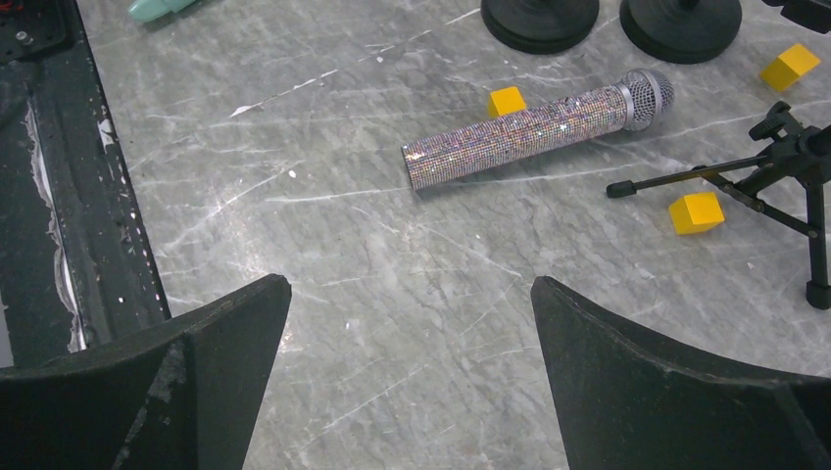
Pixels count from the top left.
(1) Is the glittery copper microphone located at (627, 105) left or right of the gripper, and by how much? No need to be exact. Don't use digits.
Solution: seventeen centimetres to the right
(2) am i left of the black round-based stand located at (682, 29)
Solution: yes
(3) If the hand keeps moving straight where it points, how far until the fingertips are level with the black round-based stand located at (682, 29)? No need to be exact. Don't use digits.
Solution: thirty-two centimetres
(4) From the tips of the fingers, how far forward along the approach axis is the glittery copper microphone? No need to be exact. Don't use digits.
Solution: twenty-two centimetres
